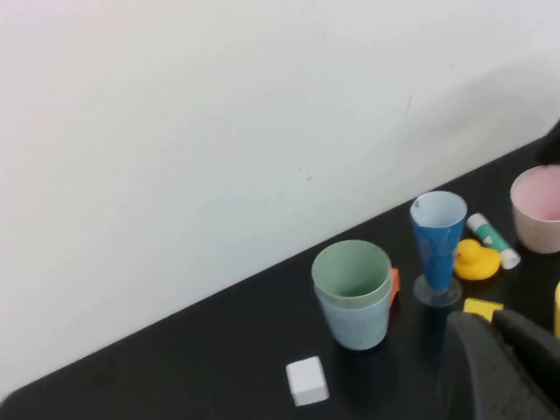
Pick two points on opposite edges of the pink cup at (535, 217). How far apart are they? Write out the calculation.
True size: about 10.5 cm
Edges: (535, 167), (535, 251)
Size in pixels = 251 - 167 = 84 px
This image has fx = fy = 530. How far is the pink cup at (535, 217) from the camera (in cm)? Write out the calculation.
Distance = focal length * true size / size in pixels = 530 * 10.5 / 84 = 66.2 cm
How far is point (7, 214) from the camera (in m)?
0.513
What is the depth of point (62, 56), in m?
0.457
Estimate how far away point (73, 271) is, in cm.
58.5
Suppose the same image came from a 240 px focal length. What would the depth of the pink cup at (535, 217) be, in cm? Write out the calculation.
Distance = focal length * true size / size in pixels = 240 * 10.5 / 84 = 30.0 cm
